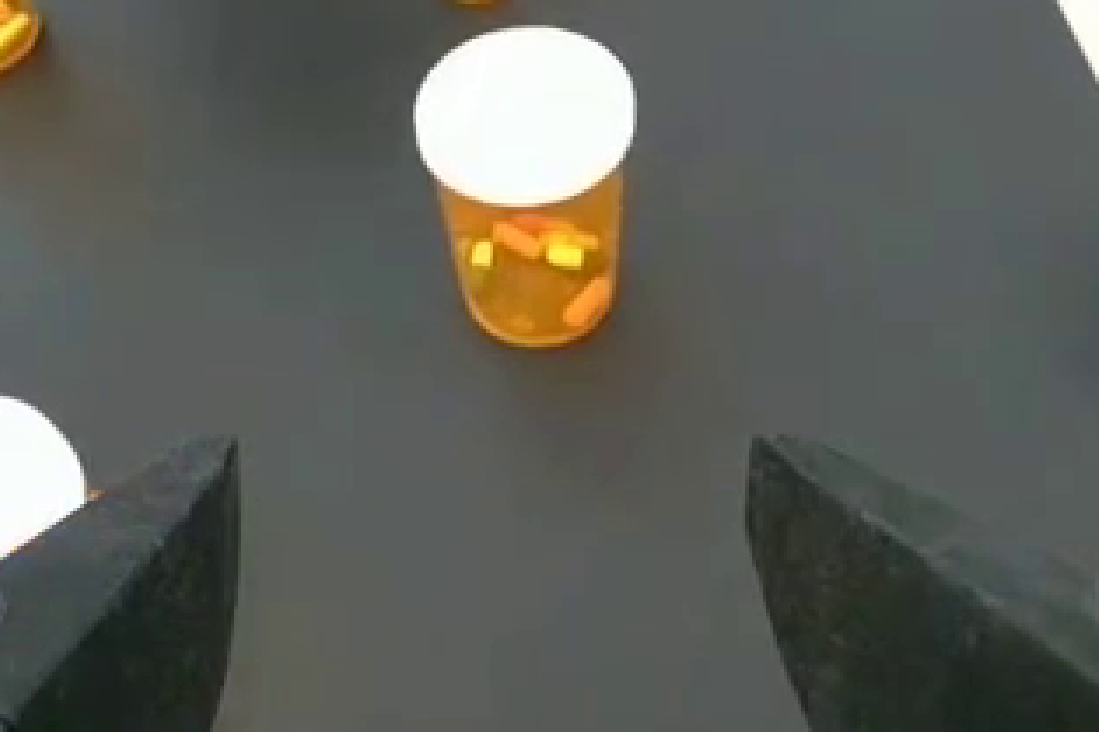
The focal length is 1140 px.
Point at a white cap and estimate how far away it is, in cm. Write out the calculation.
Location: (526, 106)
Edges: (414, 119), (635, 119)
Size in pixels = 635 - 414 = 221 px
Physical size ≈ 4.6 cm
Depth = focal length * physical size / size in pixels = 1140 * 4.6 / 221 = 23.7 cm
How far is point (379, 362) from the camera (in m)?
0.28
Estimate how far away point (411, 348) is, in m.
0.29
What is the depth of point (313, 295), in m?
0.30
